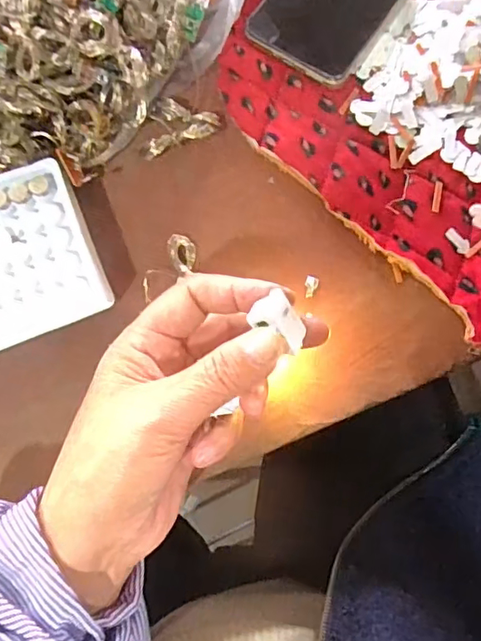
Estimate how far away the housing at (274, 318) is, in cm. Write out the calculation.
Edges: (249, 309), (303, 344)
Physical size ≈ 2.9 cm
Size in the image = sqrt((303 - 249)^2 + (344 - 309)^2) = 64 px
Focal length ≈ 530 px
Depth = focal length * physical size / size in the image = 530 * 2.9 / 64 = 24.0 cm
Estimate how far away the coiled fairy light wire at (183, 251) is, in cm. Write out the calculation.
Edges: (181, 234), (181, 273)
Physical size ≈ 2.4 cm
Size in the image = 273 - 234 = 39 px
Depth = focal length * physical size / size in the image = 530 * 2.4 / 39 = 32.6 cm
